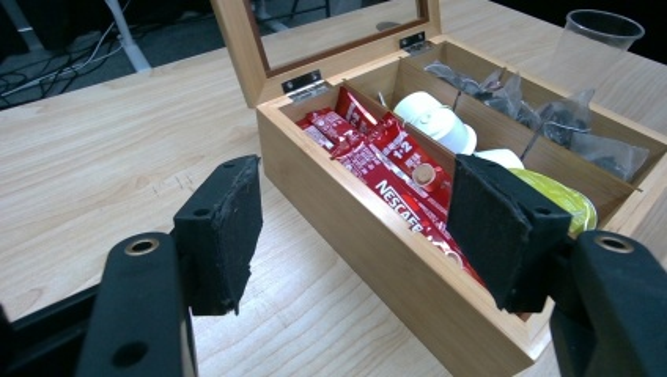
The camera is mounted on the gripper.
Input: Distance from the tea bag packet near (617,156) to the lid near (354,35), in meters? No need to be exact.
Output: about 0.23 meters
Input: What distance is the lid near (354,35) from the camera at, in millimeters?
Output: about 307 millimeters
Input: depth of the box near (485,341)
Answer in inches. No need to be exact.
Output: about 6 inches
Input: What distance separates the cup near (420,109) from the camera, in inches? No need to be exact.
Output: about 11 inches
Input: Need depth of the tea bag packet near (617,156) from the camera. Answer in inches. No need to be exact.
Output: about 10 inches
